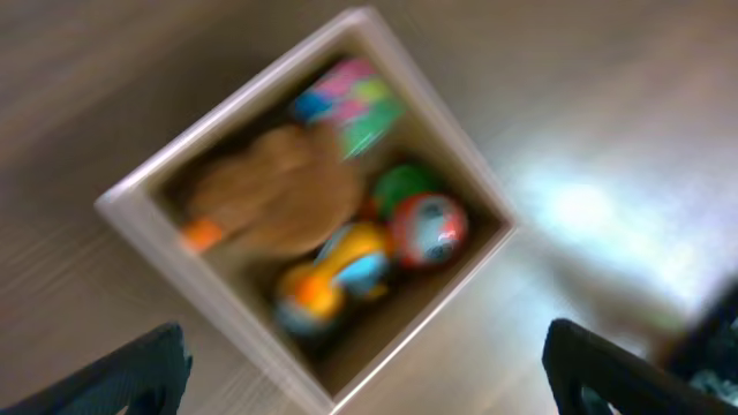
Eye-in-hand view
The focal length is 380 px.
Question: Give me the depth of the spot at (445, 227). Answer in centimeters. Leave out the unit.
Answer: 27.3

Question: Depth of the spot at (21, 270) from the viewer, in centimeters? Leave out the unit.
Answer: 28.2

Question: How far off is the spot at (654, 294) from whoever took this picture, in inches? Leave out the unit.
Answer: 16.9

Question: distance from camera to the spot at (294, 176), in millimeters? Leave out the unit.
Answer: 248

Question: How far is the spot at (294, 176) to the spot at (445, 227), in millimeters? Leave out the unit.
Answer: 113

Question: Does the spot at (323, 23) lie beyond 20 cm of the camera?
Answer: Yep.

